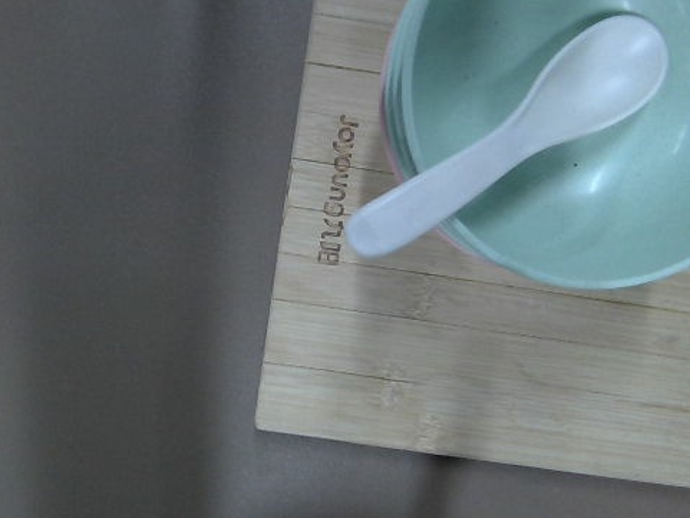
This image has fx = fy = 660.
### Is it the surface at 585,96 or the surface at 106,304 that's farther from the camera?
The surface at 106,304

### Checking: how far is the surface at 22,482 from my camera right now?
326 mm

### Is the surface at 379,241 at less than 300 mm from the camera?
Yes

### What is the true 3D distance from the surface at 585,96 to the surface at 379,241?
108 mm

